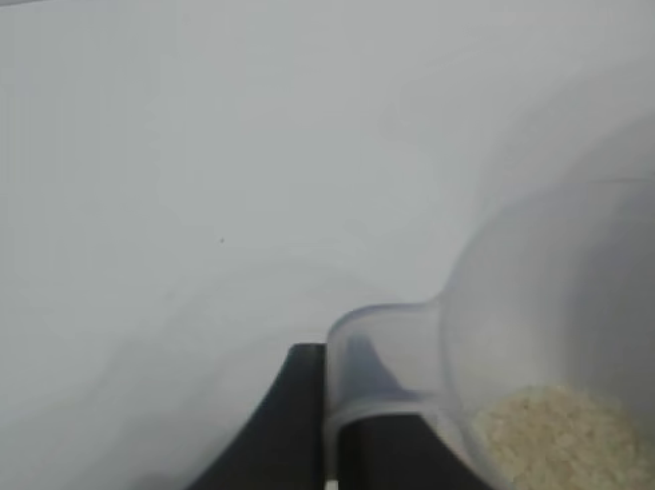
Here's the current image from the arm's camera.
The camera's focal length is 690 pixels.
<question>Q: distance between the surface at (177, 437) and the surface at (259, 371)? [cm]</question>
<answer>The surface at (259, 371) lies at a distance from the surface at (177, 437) of about 2.7 cm.</answer>
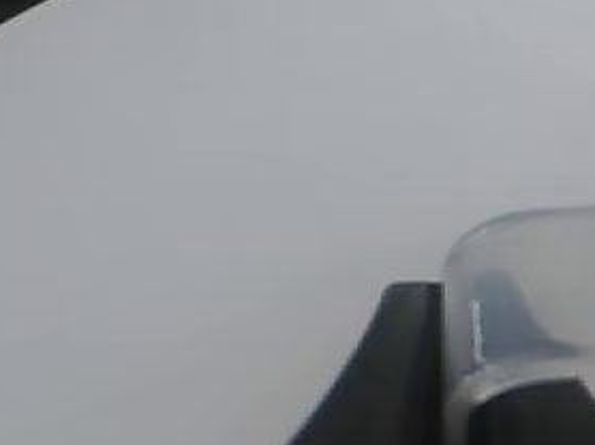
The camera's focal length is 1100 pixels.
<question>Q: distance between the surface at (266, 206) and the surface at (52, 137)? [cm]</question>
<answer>The surface at (52, 137) lies at a distance from the surface at (266, 206) of about 11.2 cm.</answer>
